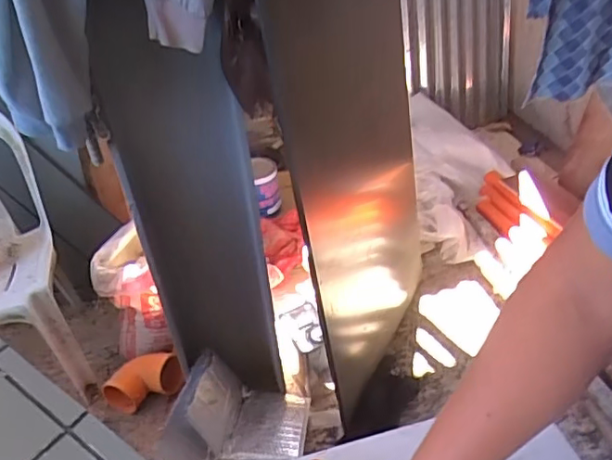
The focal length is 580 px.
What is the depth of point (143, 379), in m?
1.629
